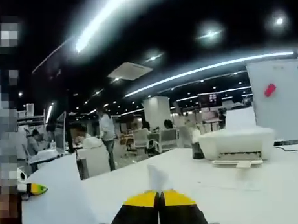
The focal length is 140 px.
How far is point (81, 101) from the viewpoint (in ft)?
16.16

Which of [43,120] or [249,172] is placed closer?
[249,172]

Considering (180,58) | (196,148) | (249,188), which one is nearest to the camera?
(249,188)

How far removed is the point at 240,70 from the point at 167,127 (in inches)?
141.99

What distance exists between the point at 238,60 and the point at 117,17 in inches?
130.03

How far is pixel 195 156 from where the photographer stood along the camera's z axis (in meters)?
0.75

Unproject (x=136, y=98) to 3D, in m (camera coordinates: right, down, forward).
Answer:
(-0.500, -0.543, 5.533)

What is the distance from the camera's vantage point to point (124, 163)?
3.40 m

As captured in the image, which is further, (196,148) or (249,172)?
(196,148)

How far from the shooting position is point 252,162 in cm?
43.8

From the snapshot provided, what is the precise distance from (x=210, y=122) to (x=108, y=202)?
2.99 metres

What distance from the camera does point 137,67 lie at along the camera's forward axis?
3.18 meters

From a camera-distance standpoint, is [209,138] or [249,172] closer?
[249,172]

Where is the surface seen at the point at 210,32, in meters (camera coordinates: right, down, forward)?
(1.283, -1.781, 2.390)

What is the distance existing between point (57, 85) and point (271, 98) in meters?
1.43

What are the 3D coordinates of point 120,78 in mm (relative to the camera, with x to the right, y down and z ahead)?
(-814, -959, 3690)

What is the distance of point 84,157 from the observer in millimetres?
1762

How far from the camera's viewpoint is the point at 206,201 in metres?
0.30

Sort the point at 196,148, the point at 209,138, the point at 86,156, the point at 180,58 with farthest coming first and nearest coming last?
the point at 180,58
the point at 86,156
the point at 196,148
the point at 209,138

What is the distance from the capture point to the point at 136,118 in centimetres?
546.3

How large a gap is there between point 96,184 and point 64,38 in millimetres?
2577

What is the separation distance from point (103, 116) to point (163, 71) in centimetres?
238.8

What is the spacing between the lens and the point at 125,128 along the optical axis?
5288mm
